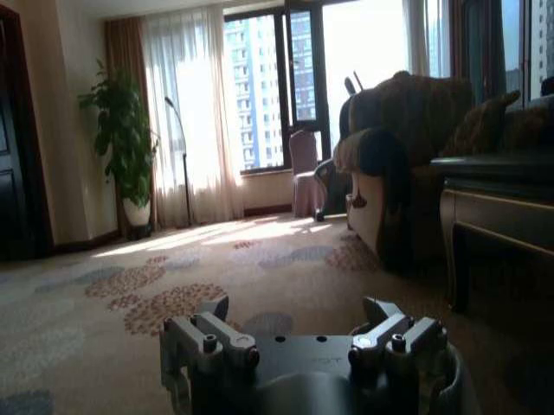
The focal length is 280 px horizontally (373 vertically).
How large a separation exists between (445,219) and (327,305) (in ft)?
2.051

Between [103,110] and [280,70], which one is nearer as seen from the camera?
[103,110]

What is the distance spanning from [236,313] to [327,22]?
3.822 m

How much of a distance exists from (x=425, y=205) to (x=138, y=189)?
328.7cm

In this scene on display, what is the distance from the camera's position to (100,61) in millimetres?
3852

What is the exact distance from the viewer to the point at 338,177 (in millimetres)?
3440

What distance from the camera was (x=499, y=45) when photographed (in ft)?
11.442

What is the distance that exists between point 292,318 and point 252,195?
10.071 feet

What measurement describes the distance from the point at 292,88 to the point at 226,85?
0.987 m

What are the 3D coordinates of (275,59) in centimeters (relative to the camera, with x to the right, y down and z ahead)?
(-6.9, -176.3, 429.6)

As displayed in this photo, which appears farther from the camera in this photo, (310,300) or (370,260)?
(370,260)

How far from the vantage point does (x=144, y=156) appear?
141.45 inches

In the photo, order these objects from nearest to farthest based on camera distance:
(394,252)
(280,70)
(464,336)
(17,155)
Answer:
1. (464,336)
2. (394,252)
3. (17,155)
4. (280,70)

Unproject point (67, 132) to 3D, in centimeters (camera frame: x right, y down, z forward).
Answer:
(-251.2, -70.7, 328.5)

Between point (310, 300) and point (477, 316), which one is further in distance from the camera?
point (310, 300)

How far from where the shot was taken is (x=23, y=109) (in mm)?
3165

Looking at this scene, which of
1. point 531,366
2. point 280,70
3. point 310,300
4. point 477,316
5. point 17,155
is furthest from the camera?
point 280,70

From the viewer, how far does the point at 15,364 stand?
1.261 meters

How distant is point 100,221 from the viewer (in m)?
3.629

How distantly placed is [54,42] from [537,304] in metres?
4.544

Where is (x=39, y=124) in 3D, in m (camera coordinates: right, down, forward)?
(-2.811, -0.769, 3.255)

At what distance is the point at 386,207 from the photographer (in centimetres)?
169.8

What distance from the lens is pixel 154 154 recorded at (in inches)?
149.36
